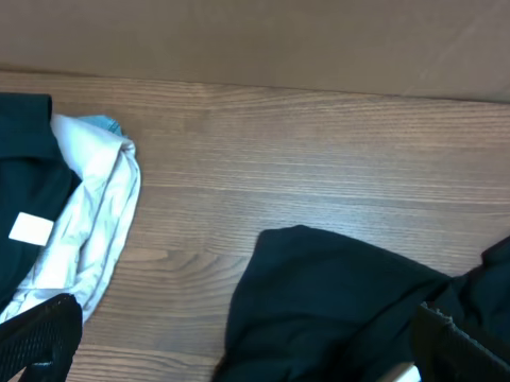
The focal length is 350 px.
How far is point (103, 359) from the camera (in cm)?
42.1
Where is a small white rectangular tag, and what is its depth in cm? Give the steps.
Position in the image: (32, 227)
Endpoints: (27, 242), (35, 216)
Span in the image = √((35 − 27)² + (242 − 216)²) = 27 px
True span ≈ 2.7 cm
Depth = focal length × true span / span in the image = 350 × 2.7 / 27 = 35.0 cm
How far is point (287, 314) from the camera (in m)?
0.424
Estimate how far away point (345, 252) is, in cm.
45.1
